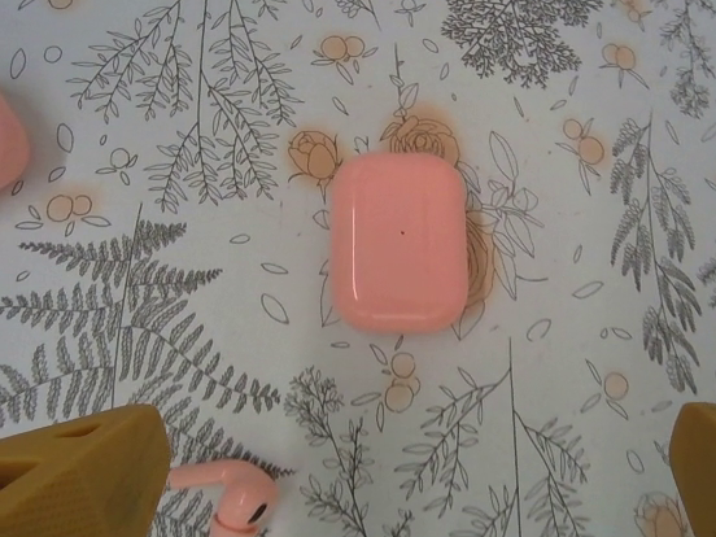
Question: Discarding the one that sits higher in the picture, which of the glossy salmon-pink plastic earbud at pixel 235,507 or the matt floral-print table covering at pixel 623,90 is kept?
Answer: The glossy salmon-pink plastic earbud

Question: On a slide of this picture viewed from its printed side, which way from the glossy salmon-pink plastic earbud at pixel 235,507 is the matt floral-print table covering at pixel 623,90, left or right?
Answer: Right

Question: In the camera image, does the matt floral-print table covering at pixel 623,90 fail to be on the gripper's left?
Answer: Yes

